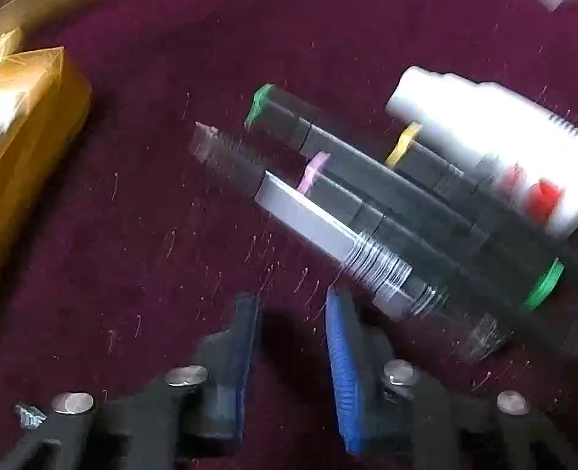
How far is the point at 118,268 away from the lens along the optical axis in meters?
0.16

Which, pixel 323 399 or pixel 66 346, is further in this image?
pixel 66 346

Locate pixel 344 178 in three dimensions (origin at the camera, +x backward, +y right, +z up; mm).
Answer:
(-136, 20, 21)

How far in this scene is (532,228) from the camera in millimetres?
110

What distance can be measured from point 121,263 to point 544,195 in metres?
0.17

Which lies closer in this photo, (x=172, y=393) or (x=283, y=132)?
(x=172, y=393)

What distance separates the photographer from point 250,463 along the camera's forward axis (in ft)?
0.37

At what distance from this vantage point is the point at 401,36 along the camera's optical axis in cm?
18.4

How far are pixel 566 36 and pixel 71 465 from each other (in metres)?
0.28

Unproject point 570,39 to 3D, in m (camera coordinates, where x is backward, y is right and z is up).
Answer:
(-0.157, 0.172, 0.115)

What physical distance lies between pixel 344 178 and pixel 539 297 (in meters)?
0.08

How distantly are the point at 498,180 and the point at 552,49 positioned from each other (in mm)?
121

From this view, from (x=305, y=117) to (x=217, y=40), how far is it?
11.4 cm

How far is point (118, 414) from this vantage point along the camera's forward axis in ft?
0.23

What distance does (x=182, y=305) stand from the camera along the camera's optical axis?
145 mm

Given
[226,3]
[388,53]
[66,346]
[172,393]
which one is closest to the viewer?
[172,393]

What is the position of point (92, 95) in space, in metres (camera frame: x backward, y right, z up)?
(-0.228, -0.140, 0.097)

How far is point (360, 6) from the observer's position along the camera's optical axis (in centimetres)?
20.3

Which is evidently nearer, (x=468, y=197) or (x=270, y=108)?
(x=468, y=197)

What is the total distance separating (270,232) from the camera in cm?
15.0

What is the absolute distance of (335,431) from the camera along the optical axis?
11.3cm

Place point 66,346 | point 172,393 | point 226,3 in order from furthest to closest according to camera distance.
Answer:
point 226,3 → point 66,346 → point 172,393

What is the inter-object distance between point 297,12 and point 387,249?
175mm
